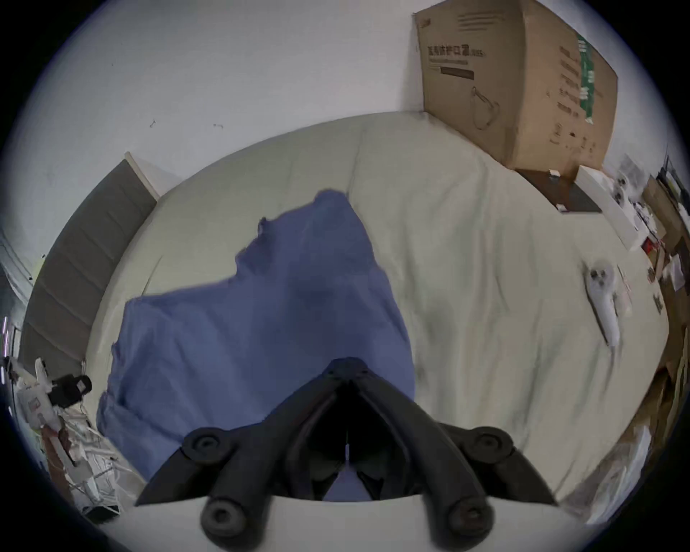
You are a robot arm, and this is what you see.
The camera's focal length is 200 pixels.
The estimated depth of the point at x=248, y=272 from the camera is 27.7 cm.
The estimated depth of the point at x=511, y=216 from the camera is 25.7 cm.
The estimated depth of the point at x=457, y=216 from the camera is 27.3 cm.
